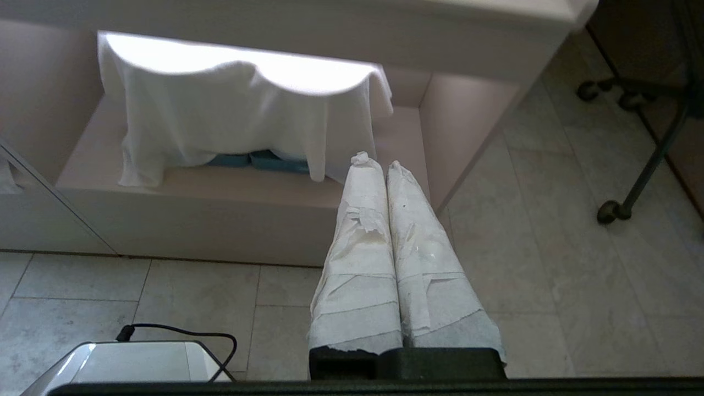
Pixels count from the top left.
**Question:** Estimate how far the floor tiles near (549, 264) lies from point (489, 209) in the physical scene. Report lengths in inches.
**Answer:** Estimated: 11.6 in.

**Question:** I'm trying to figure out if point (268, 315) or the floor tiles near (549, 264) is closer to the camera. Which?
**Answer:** Point (268, 315) is closer to the camera.

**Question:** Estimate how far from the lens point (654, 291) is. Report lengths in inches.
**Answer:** Somewhere near 52.6 in.

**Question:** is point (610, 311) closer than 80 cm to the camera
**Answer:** no

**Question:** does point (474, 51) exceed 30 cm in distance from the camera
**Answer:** yes

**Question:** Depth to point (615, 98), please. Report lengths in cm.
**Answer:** Approximately 182.4 cm.

